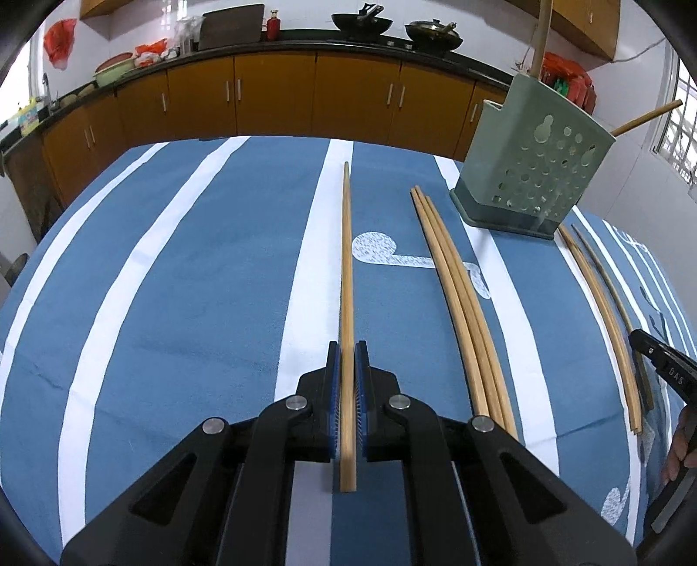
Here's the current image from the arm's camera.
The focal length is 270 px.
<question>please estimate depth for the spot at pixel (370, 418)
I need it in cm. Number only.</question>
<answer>7.0</answer>
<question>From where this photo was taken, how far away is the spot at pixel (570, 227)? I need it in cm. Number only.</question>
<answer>27.0</answer>
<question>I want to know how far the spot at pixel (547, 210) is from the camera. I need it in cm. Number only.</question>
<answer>20.7</answer>
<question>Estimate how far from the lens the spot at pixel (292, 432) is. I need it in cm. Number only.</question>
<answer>6.6</answer>
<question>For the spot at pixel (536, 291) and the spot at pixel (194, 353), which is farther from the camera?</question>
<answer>spot at pixel (536, 291)</answer>
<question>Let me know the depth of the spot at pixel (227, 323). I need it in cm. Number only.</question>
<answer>13.5</answer>
